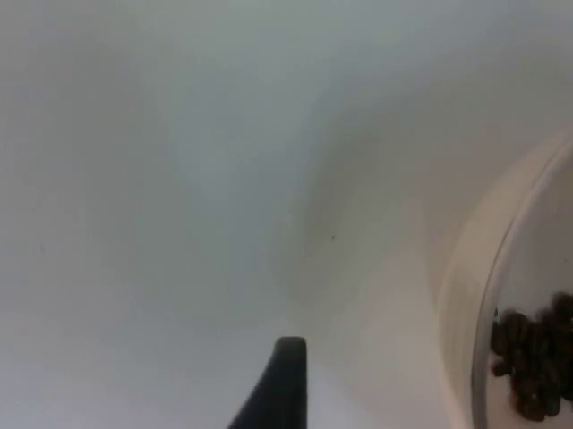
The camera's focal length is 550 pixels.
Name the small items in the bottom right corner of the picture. dark brown beans, likely coffee beans
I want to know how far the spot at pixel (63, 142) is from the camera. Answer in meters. 0.161
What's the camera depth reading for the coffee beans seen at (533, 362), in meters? 0.183
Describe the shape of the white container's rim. curved, like part of a circle
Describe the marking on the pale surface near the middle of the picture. a tiny dark speck
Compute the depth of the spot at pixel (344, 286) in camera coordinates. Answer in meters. 0.177
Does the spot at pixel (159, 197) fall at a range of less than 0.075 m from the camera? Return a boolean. false
